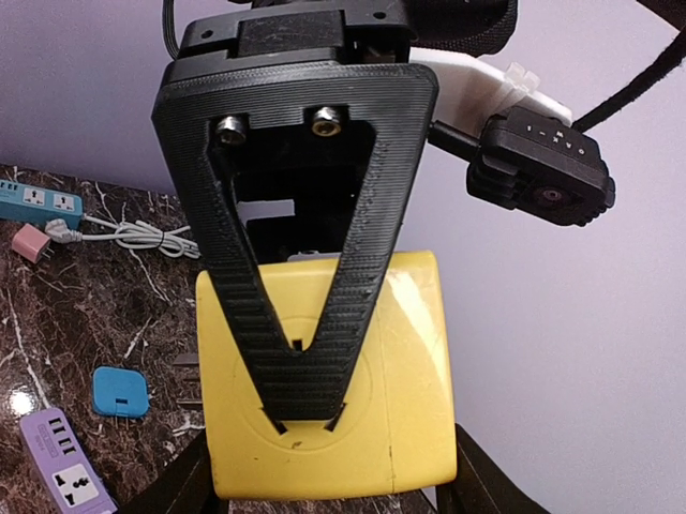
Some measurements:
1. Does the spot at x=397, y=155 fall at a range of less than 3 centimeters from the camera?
No.
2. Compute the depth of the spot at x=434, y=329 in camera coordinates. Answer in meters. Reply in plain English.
Looking through the camera, the spot at x=434, y=329 is about 0.080 meters away.
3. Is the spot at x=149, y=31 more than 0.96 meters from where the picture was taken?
No.
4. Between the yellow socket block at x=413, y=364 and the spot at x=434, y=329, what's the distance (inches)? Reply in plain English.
The vector from the yellow socket block at x=413, y=364 to the spot at x=434, y=329 has a length of 0.4 inches.
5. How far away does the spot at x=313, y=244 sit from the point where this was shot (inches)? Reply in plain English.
Seen from the camera, the spot at x=313, y=244 lies at a depth of 5.0 inches.
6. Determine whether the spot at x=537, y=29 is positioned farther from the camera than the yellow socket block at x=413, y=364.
Yes.
